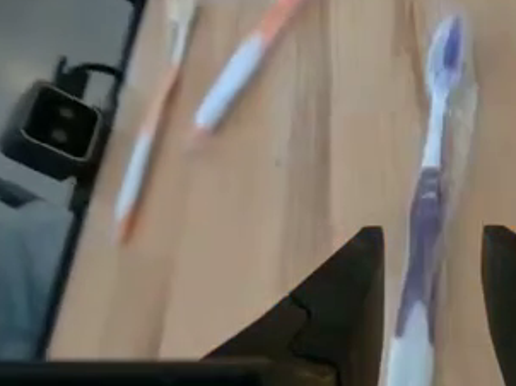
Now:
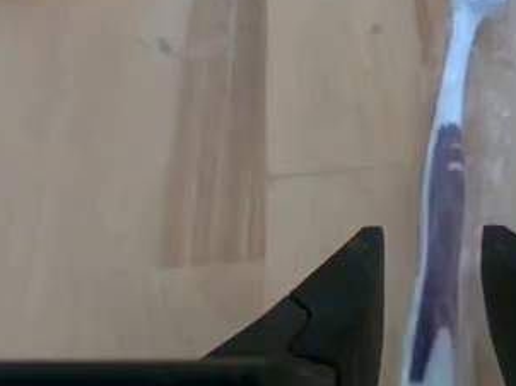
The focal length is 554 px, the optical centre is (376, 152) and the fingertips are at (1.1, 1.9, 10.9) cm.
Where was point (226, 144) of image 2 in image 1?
[311, 215]
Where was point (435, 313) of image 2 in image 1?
[414, 288]
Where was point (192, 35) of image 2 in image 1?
[291, 151]
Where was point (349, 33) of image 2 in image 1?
[377, 124]
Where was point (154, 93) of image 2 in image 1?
[273, 193]
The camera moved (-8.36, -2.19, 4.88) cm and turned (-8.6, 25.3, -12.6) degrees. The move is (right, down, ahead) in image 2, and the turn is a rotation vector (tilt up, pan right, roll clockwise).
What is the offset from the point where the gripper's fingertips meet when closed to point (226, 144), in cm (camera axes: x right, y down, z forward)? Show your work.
In image 1: (311, 215)
Lens distortion: small
Corrected for the turn = (311, 215) rotated by (8.6, -25.3, 12.6) degrees = (27, 86)
Shift in x = 27 - 226 = -199 px
Pixels from centre = 27 - 376 = -349 px
Depth = (focal length × move right - pixels from centre × move ahead) / shift = (554 × (-8.36) - (-349) × 4.88) / (-199) = (-4631.44 - (-1703.12)) / (-199) = -2928.32 / (-199) = 14.7 cm
Right of the camera = (x - centre x) × depth / focal length = (226 - 376) × 14.7 / 554 = -4.0 cm
Down from the camera = (y - centre y) × depth / focal length = (144 - 152) × 14.7 / 554 = -0.2 cm
From the fingertips = (right, down, depth) - fingertips = (-4.0, -0.2, 14.7) - (1.1, 1.9, 10.9) = (-5.1, -2.1, 3.8) cm
Between the fingers? no
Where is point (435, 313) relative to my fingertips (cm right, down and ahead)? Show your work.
In image 1: (414, 288)
Lens distortion: small
Corrected for the turn = (414, 288) rotated by (8.6, -25.3, 12.6) degrees = (139, 186)
Shift in x = 139 - 435 = -296 px
Pixels from centre = 139 - 376 = -237 px
Depth = (focal length × move right - pixels from centre × move ahead) / shift = (554 × (-8.36) - (-237) × 4.88) / (-296) = (-4631.44 - (-1156.56)) / (-296) = -3474.88 / (-296) = 11.7 cm
Right of the camera = (x - centre x) × depth / focal length = (435 - 376) × 11.7 / 554 = 1.2 cm
Down from the camera = (y - centre y) × depth / focal length = (313 - 152) × 11.7 / 554 = 3.4 cm
From the fingertips = (right, down, depth) - fingertips = (1.2, 3.4, 11.7) - (1.1, 1.9, 10.9) = (0.1, 1.5, 0.8) cm
Between the fingers? maybe
